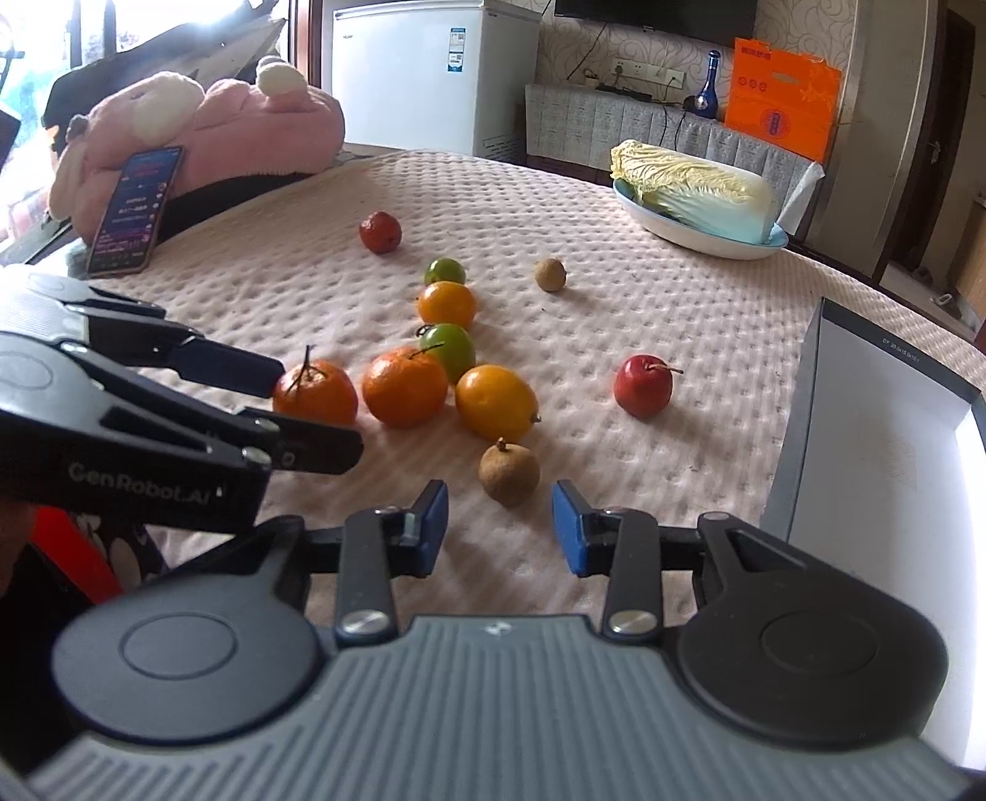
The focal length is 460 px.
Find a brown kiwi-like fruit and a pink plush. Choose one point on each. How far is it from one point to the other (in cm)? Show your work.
Brown kiwi-like fruit: at (508, 468), depth ≈ 16.8 cm
Pink plush: at (278, 126), depth ≈ 40.5 cm
Gap in the image plane ≈ 39.6 cm
Depth gap = 40.5 − 16.8 = 23.7 cm
Total distance = √(gap in the image plane² + depth gap²) = √(39.6² + 23.7²) = 46.2 cm
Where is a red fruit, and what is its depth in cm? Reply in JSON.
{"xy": [378, 231], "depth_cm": 33.1}
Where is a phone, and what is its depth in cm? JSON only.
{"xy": [124, 240], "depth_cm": 31.0}
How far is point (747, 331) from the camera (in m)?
0.303
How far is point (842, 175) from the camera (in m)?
1.418
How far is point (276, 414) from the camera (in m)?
0.133
